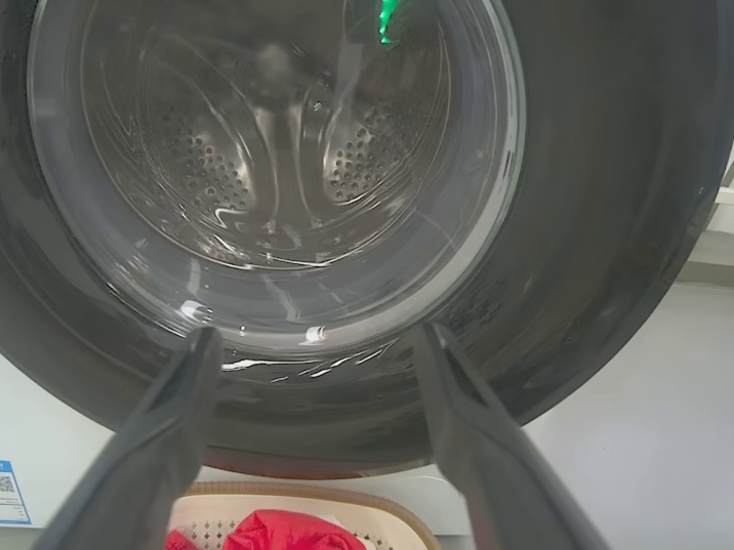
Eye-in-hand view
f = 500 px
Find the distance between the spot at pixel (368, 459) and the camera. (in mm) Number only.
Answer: 400
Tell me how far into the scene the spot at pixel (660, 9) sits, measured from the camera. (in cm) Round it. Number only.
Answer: 25
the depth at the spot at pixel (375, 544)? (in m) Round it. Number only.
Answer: 0.49
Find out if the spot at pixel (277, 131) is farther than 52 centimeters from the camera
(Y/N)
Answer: N
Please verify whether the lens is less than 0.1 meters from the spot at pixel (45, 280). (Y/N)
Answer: N
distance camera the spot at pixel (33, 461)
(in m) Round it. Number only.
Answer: 0.45
